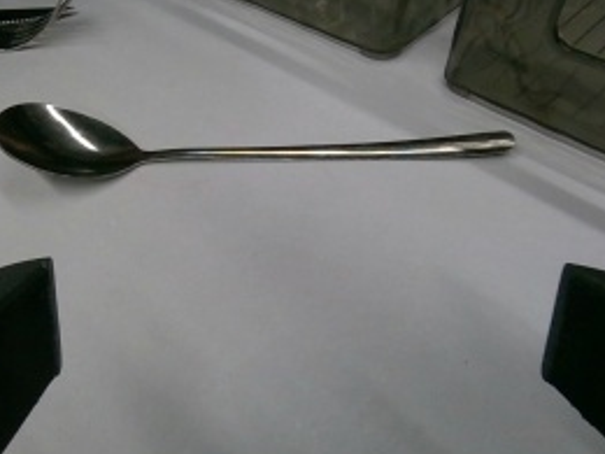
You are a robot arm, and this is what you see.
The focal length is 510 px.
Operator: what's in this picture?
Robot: A metal spoon lies on a white surface between open dark gripper jaws, with parts of other items at the top edge.
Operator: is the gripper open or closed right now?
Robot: It's open.
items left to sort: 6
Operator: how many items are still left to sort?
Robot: 6 items
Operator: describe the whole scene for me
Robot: A shiny metal spoon with a long thin handle lies sideways on a plain white surface. Two dark gripper fingers show at the left and right edges. Part of a fork-like metal item is at the top left, and greyish see-through plastic pieces are at the top right.
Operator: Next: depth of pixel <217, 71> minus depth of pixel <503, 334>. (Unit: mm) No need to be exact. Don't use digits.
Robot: Eighty millimetres.
